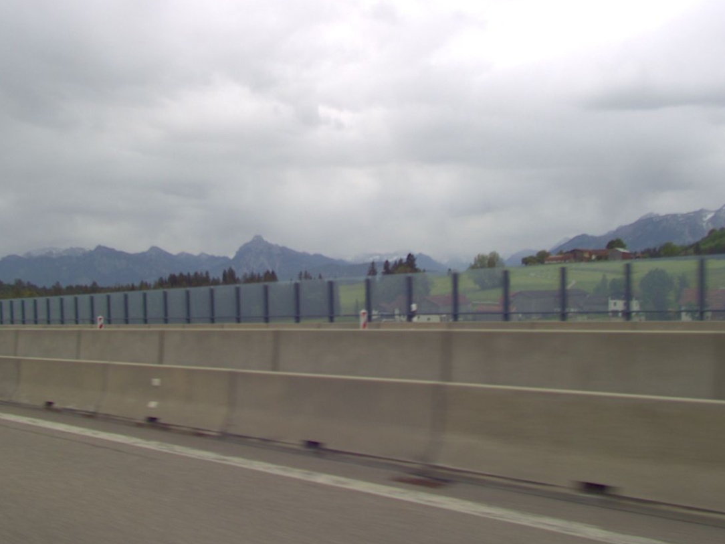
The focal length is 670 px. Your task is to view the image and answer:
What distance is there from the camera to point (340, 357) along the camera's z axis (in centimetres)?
932

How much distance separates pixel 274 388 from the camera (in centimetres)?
779

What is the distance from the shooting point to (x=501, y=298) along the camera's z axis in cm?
2347

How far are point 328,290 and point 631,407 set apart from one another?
23.1m

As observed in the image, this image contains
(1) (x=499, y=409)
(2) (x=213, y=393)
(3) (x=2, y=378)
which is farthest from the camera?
(3) (x=2, y=378)

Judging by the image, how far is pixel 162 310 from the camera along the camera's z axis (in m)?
35.5

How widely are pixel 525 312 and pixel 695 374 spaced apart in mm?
16187

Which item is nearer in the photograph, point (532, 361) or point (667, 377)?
point (667, 377)

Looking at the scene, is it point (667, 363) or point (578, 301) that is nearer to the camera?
point (667, 363)

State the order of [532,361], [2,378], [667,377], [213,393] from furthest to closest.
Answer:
[2,378], [213,393], [532,361], [667,377]

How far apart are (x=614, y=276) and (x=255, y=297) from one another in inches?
642

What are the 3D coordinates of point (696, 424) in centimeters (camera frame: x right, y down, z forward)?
(245, 110, 502)

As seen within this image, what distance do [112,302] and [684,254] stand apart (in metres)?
31.0

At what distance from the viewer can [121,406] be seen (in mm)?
9503

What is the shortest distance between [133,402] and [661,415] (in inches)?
280

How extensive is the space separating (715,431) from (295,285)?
25.1m

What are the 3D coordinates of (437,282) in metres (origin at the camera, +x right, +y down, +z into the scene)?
(2.76, 0.41, 25.04)

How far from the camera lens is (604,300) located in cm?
2123

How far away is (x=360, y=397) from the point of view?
6.94 m

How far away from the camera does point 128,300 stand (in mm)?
37997

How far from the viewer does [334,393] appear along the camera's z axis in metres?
7.18

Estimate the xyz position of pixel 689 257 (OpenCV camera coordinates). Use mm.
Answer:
(9408, -388, 19938)
